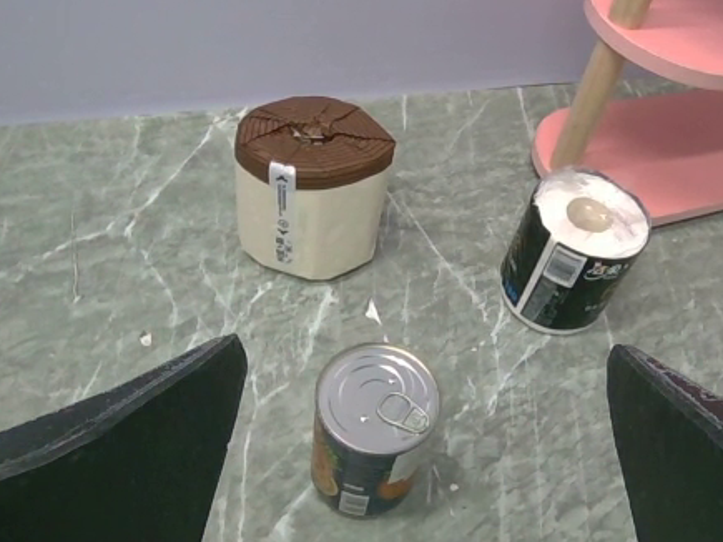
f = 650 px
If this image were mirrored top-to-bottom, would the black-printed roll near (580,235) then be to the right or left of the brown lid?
right

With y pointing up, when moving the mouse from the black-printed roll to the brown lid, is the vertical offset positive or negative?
positive

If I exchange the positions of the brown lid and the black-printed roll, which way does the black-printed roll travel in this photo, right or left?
left

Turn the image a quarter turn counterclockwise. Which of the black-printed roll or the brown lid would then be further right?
the black-printed roll

